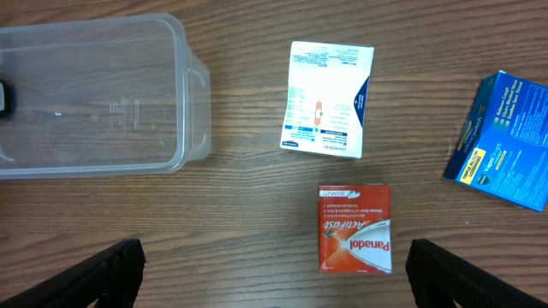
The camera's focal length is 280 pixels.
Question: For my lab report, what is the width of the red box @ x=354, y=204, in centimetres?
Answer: 6.8 cm

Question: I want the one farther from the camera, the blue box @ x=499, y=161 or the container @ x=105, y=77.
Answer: The container

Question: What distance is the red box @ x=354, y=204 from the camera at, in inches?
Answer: 10.8 in

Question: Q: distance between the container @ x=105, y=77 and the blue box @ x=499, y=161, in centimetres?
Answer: 43.9 cm

